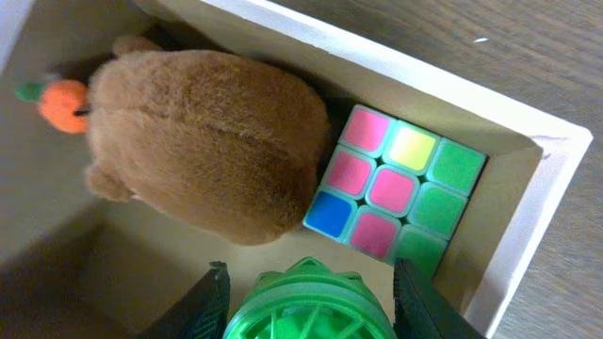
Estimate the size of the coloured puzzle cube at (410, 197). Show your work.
Real size ~ 5.0 cm
Edges: (329, 162), (459, 219)
Size in pixels = sqrt((459 - 329)**2 + (219 - 162)**2) = 142 px
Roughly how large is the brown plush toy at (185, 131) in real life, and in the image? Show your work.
Real size ~ 9.0 cm
Edges: (89, 99), (315, 175)
Size in pixels = sqrt((315 - 89)**2 + (175 - 99)**2) = 238 px
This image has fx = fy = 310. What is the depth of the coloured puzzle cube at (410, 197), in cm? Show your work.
Distance from the camera = focal length * real size / size in pixels = 310 * 5.0 / 142 = 10.9 cm
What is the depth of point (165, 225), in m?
0.197
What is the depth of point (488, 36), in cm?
17.9
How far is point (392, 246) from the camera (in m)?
0.111
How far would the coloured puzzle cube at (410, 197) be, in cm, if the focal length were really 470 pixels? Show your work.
Distance from the camera = focal length * real size / size in pixels = 470 * 5.0 / 142 = 16.5 cm
